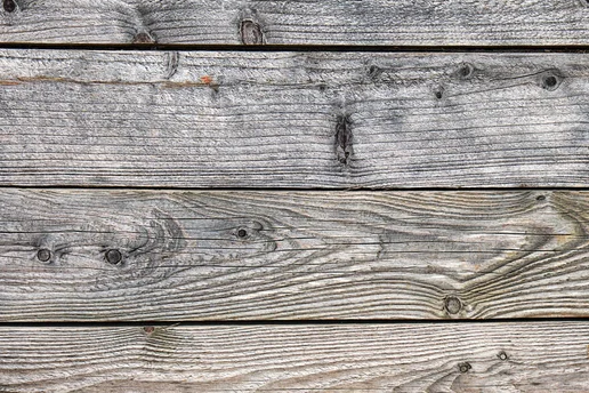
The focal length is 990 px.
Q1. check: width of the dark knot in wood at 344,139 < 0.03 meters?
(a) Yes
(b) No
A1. a

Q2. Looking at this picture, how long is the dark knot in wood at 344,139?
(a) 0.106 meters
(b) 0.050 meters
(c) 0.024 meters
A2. b

